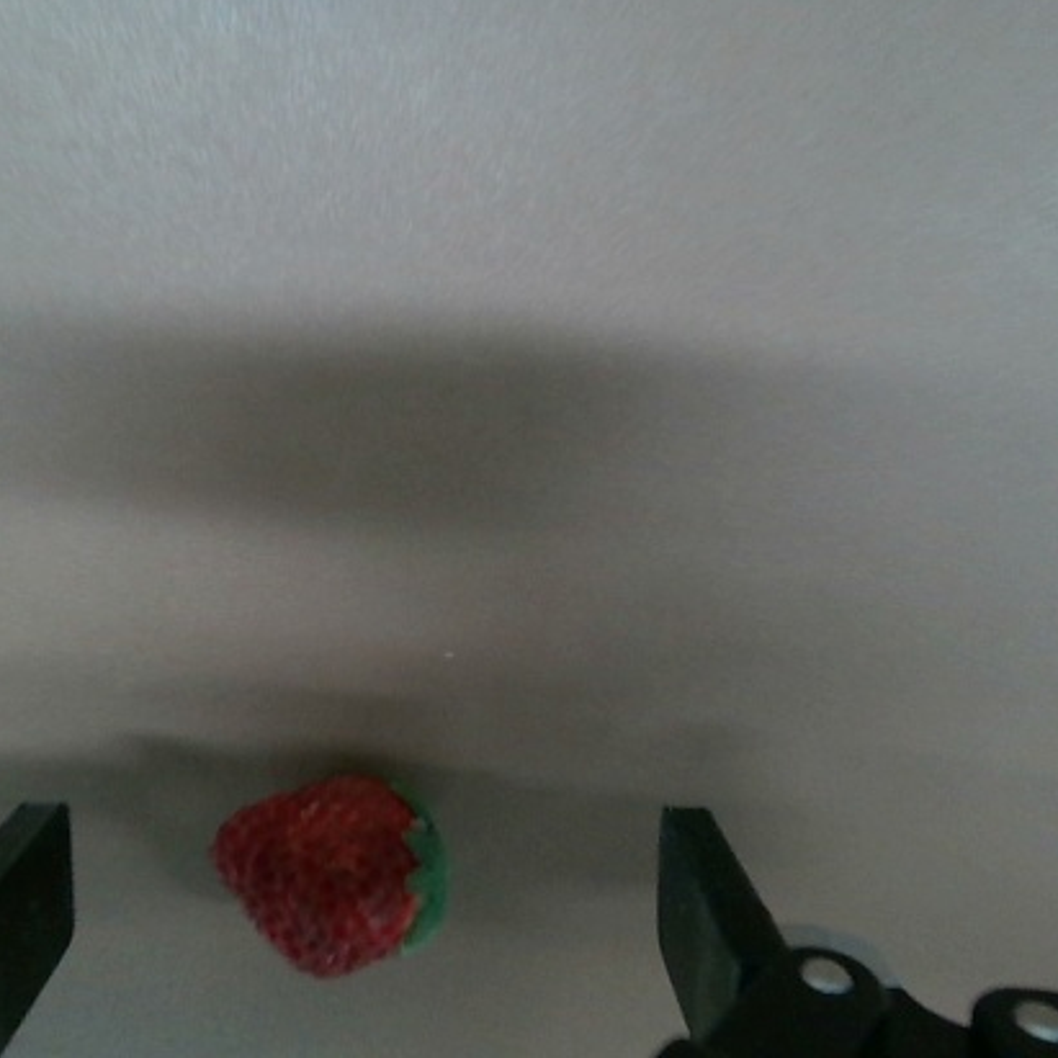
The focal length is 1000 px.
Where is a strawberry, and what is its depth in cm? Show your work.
Location: (333, 863)
Opposite edges: (245, 909), (438, 836)
Size in the image = sqrt((438 - 245)^2 + (909 - 836)^2) = 206 px
True size: about 3.3 cm
Depth = focal length * true size / size in the image = 1000 * 3.3 / 206 = 16.0 cm
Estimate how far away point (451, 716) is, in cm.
17.5
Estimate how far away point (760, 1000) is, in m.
0.101
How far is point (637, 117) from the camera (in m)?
0.155
